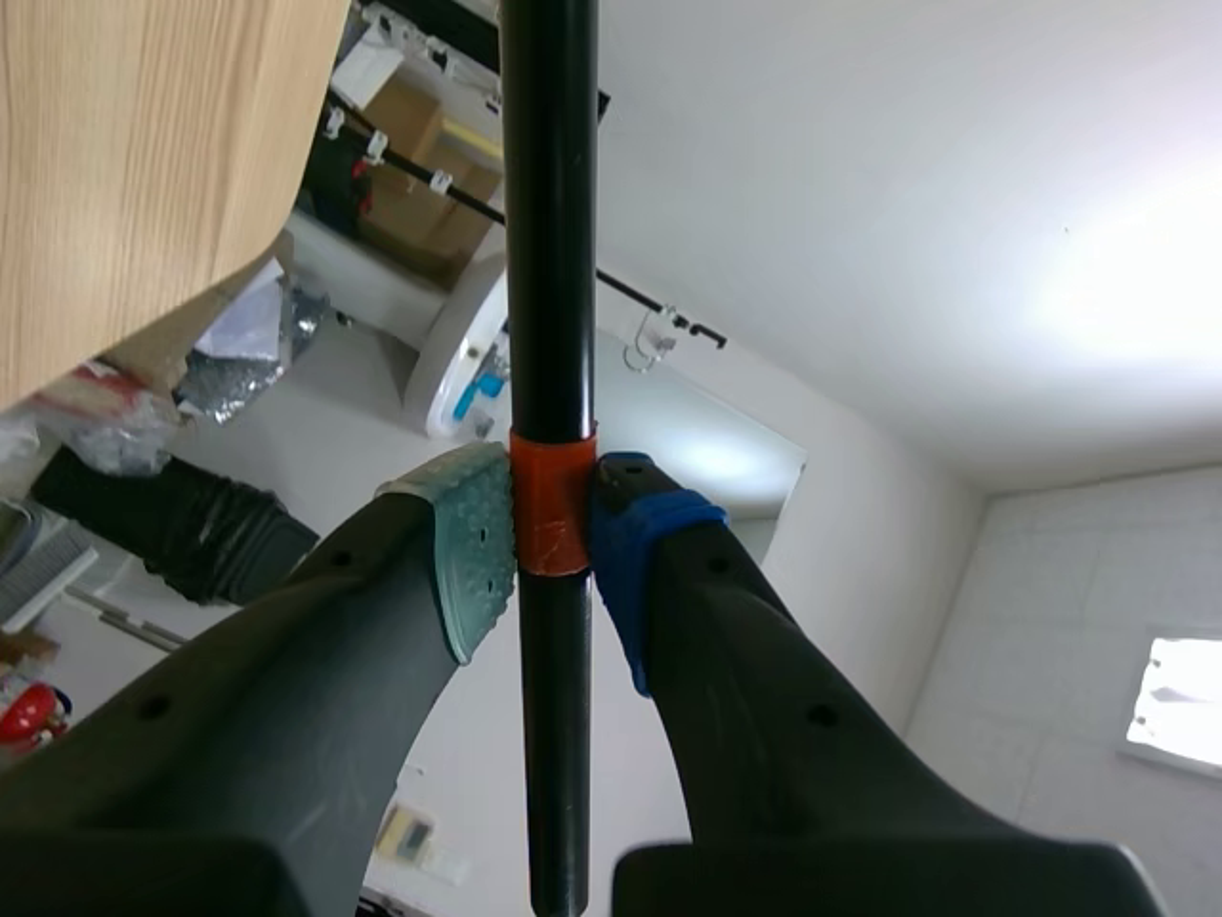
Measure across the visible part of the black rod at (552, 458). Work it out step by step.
Actual span ≈ 1.3 cm
Edge pixels: (510, 458), (594, 458)
Apparent span = 594 - 510 = 84 px
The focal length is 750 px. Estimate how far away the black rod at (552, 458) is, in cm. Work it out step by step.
Distance = focal length · actual span / apparent span = 750 · 1.3 / 84 = 11.6 cm
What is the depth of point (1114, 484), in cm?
228.5
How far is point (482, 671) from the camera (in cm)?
224.3
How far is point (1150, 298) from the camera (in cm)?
160.5
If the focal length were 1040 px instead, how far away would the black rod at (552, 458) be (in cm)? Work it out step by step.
Distance = focal length · actual span / apparent span = 1040 · 1.3 / 84 = 16.1 cm
